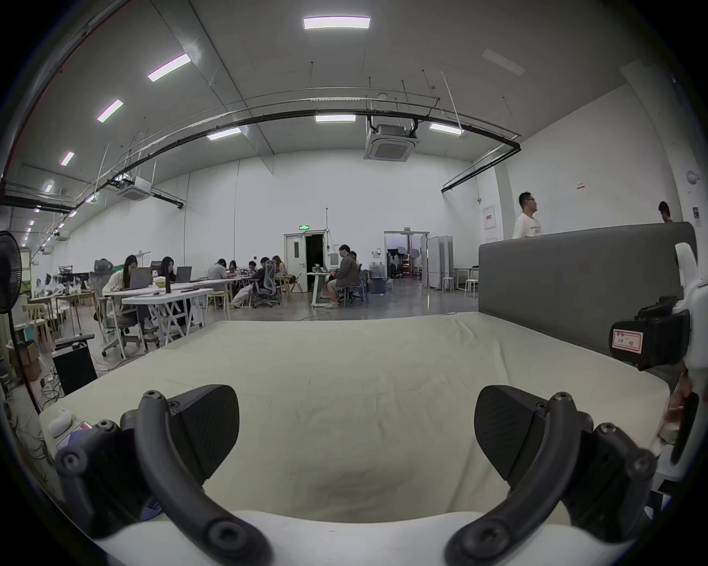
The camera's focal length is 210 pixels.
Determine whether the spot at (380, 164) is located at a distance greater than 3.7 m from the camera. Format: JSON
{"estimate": true}

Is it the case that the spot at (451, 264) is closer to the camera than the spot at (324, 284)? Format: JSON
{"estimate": false}

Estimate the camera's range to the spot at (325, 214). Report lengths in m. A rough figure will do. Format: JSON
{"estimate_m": 7.0}

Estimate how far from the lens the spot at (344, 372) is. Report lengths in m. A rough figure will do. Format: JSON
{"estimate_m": 0.7}

